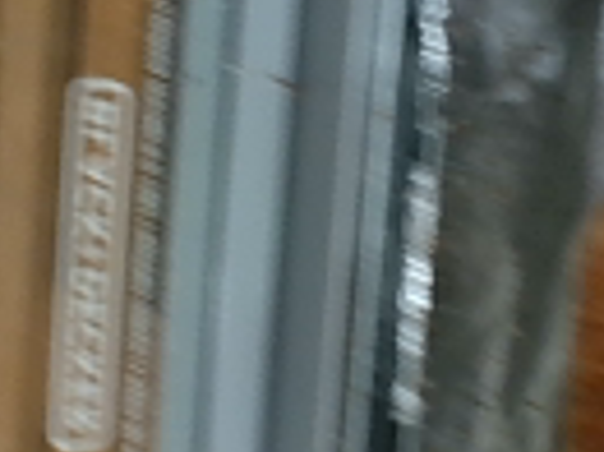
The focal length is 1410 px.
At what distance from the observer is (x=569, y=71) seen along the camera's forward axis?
344 millimetres

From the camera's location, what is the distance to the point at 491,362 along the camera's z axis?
13.59 inches

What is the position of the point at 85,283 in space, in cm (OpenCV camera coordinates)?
(-3.5, 0.9, 22.8)

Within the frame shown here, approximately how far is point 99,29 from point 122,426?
0.081 metres

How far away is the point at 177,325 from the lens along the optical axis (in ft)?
0.793

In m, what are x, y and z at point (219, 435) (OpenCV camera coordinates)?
(-0.015, 0.037, 0.252)

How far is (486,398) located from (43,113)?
0.133 meters

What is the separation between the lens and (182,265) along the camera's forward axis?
0.789 ft

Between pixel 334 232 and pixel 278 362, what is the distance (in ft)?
0.086

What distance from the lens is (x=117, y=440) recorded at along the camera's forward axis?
0.776 ft

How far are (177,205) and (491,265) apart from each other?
12.0cm

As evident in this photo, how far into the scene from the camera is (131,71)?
0.232 meters

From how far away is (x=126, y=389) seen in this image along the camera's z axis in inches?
9.29

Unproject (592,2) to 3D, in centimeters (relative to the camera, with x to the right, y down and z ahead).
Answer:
(7.0, -5.4, 34.3)

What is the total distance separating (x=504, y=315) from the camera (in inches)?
13.59

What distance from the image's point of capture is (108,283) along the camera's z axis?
23.1cm

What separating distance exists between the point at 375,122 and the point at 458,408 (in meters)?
0.112
